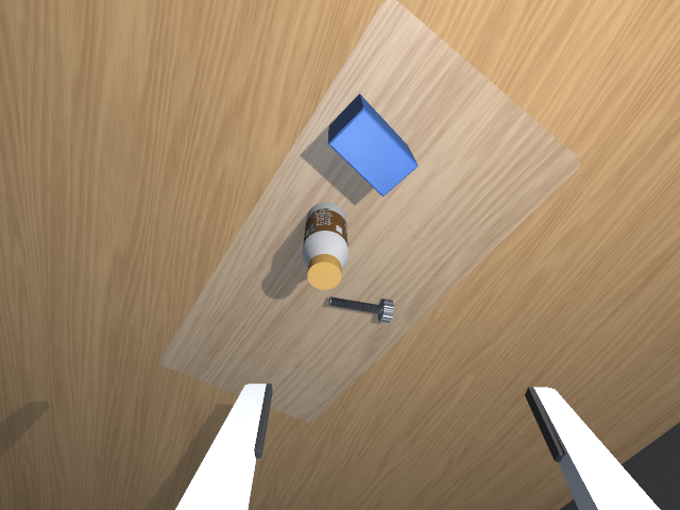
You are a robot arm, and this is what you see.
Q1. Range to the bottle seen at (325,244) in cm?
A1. Roughly 35 cm from the viewpoint.

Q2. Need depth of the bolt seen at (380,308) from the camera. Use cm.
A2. The bolt seen at (380,308) sits about 48 cm away.

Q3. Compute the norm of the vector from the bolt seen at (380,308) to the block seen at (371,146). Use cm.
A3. Close to 22 cm.

